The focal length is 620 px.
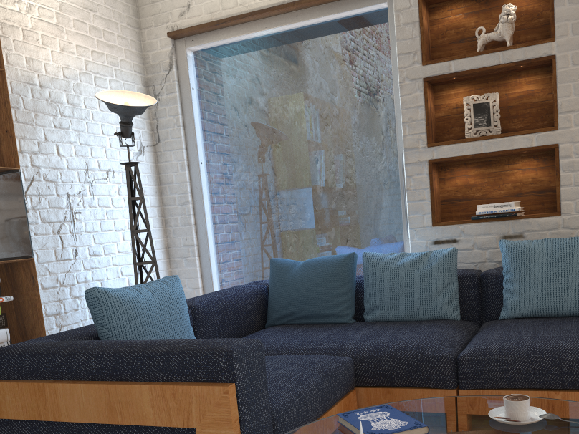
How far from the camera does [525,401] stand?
1.52 meters

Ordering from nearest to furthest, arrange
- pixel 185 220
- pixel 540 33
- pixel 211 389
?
pixel 211 389, pixel 540 33, pixel 185 220

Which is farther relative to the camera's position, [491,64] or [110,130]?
[110,130]

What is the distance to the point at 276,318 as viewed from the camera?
347 centimetres

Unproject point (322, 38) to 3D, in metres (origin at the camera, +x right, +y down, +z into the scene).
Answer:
(0.21, -1.10, 4.11)

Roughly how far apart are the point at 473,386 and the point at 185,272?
2.54m

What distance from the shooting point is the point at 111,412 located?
189 centimetres

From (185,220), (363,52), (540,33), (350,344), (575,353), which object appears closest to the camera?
(575,353)

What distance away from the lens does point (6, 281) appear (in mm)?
2983

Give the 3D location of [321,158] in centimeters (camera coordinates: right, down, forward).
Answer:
(21, -37, 413)

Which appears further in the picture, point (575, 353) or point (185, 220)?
point (185, 220)

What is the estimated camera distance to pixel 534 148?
3.33 m

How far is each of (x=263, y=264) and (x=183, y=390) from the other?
2561 mm

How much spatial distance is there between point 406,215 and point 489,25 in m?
1.12

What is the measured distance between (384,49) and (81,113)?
1.85 metres

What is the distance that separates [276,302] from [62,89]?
5.71 ft

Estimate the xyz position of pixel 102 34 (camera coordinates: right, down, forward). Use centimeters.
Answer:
(-116, -112, 420)

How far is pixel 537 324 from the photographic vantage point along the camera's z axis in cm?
274

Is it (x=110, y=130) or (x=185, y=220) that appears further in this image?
(x=185, y=220)

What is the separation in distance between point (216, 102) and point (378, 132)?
118cm

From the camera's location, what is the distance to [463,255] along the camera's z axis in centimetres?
349

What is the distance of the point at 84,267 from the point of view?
12.4ft

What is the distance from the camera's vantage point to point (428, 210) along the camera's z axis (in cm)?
357
